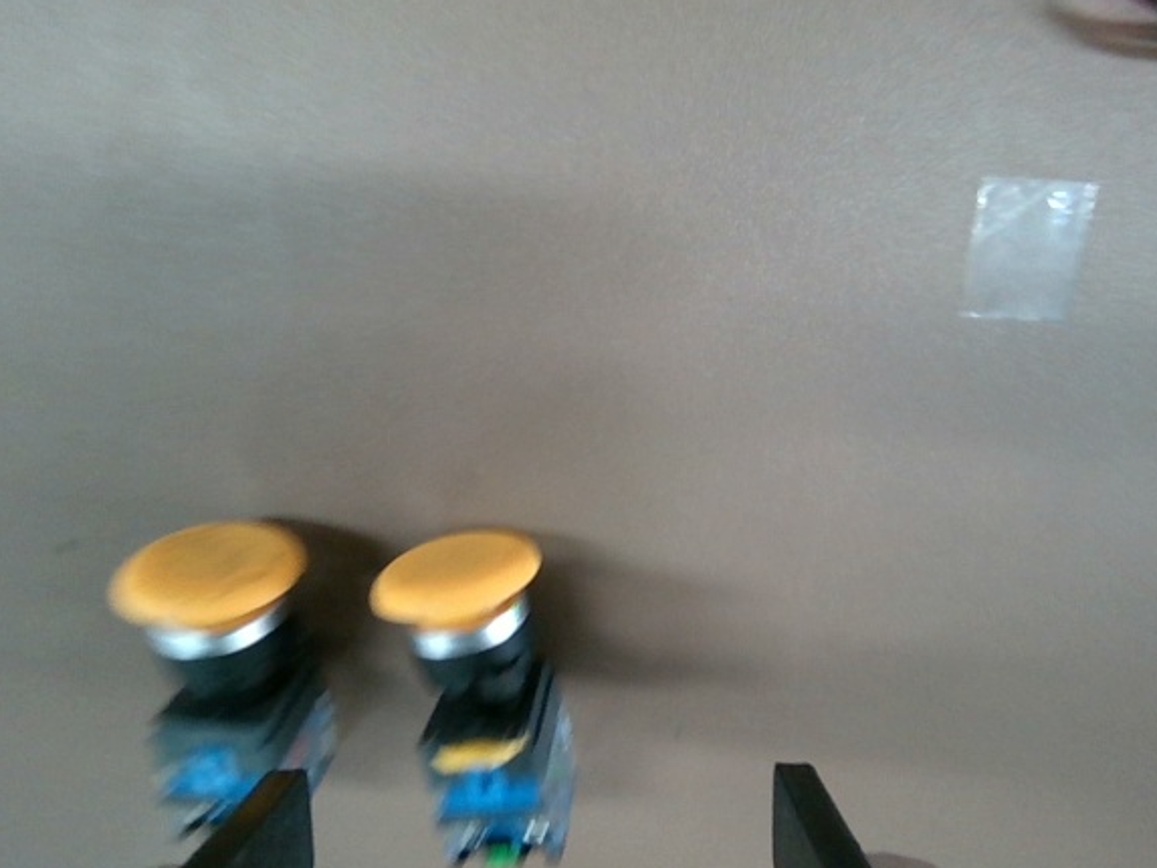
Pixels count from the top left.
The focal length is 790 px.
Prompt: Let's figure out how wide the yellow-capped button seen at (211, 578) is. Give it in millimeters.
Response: 41 mm

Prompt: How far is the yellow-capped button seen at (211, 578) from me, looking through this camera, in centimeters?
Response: 17.9 cm

